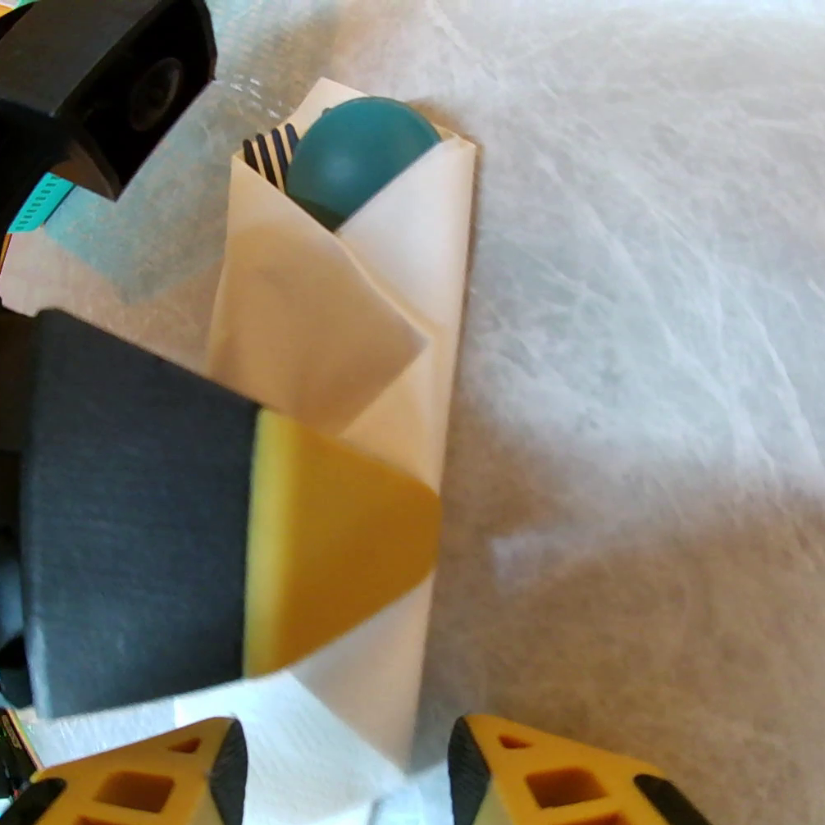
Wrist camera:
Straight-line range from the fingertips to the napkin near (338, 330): 76 mm.
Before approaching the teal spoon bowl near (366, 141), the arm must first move 4 mm right and 96 mm up.
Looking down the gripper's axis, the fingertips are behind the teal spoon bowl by 66 mm.
